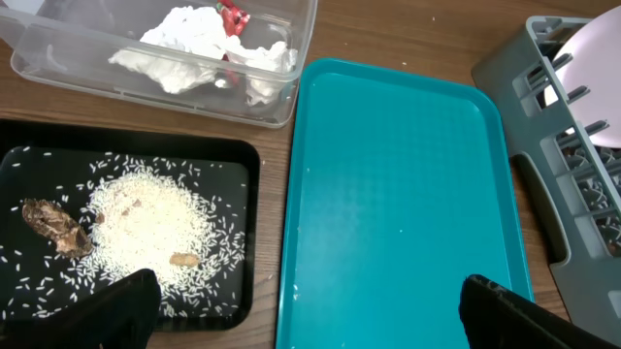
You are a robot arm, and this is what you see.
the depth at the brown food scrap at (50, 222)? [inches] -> 11.2 inches
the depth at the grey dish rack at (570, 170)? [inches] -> 15.2 inches
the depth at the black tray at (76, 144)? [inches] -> 12.9 inches
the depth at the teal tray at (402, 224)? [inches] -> 15.1 inches
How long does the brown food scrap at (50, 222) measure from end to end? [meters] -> 0.071 meters
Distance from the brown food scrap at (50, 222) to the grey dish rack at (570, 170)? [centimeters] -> 56.8 centimeters
